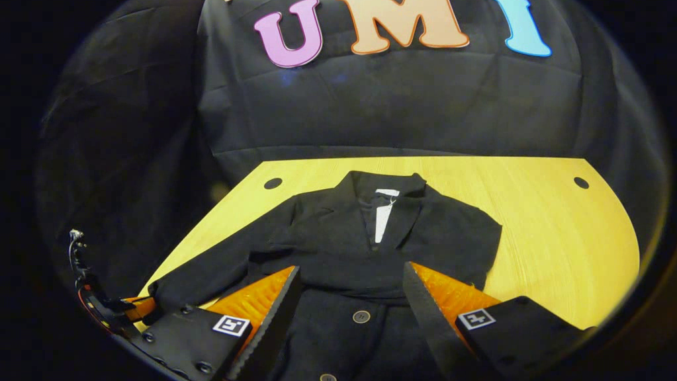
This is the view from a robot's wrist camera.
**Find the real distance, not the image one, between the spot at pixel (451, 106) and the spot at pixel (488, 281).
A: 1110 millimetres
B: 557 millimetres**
B

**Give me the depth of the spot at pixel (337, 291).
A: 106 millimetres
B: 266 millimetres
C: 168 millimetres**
B

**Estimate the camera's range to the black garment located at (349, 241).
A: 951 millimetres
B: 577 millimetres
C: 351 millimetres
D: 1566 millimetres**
C

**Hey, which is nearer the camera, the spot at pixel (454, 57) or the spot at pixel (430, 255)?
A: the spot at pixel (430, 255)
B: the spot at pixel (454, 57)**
A

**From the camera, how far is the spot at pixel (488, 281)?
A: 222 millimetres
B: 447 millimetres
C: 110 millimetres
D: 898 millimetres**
A

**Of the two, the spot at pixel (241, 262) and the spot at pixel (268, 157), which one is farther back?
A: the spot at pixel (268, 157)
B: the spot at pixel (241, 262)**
A

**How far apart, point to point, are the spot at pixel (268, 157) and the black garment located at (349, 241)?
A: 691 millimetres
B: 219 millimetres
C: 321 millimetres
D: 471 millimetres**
A

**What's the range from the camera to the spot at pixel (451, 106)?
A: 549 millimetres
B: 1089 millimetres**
A

